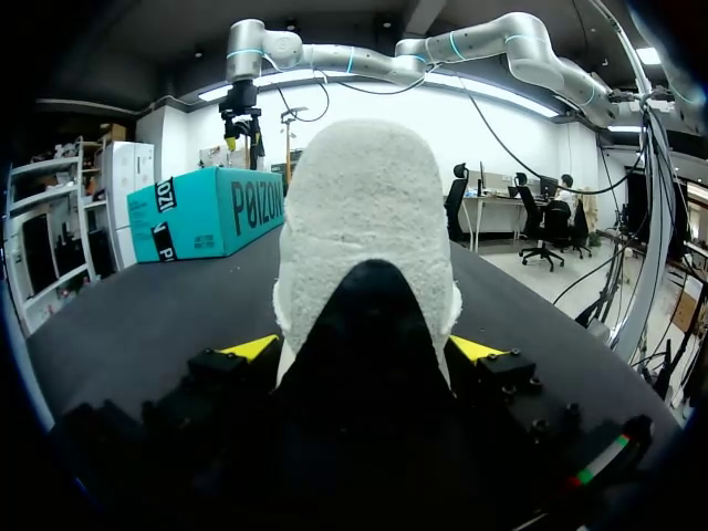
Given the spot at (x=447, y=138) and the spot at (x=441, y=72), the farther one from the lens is the spot at (x=447, y=138).
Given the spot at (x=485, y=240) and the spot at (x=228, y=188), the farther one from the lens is the spot at (x=485, y=240).
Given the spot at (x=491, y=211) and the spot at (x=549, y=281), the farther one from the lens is the spot at (x=491, y=211).
